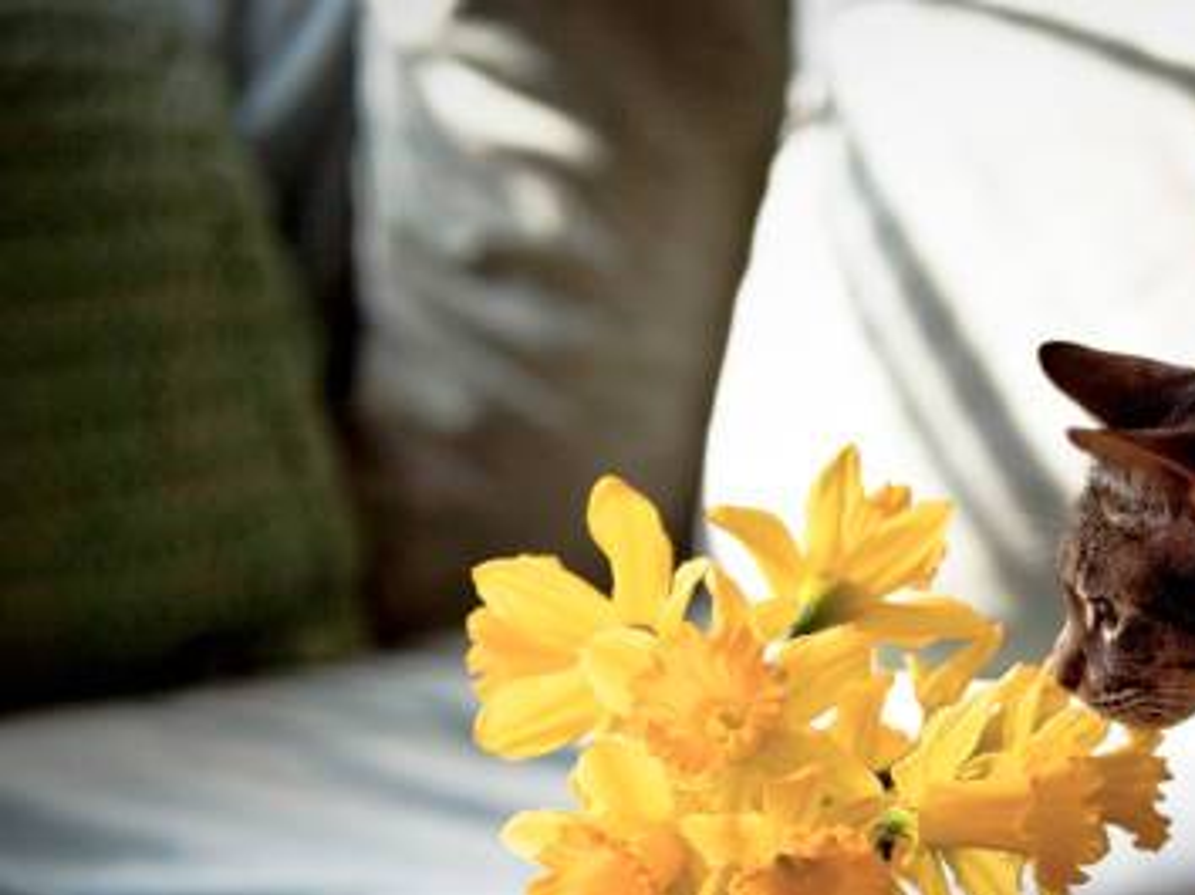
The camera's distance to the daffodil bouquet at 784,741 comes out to 108 cm.
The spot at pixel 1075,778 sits 110 cm from the camera.
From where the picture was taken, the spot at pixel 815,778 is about 107 cm away.
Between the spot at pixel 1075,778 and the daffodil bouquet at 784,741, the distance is 8 cm.
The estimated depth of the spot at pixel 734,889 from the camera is 106 cm.
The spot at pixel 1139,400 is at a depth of 125 cm.
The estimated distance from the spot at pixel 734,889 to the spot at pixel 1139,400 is 26 cm.
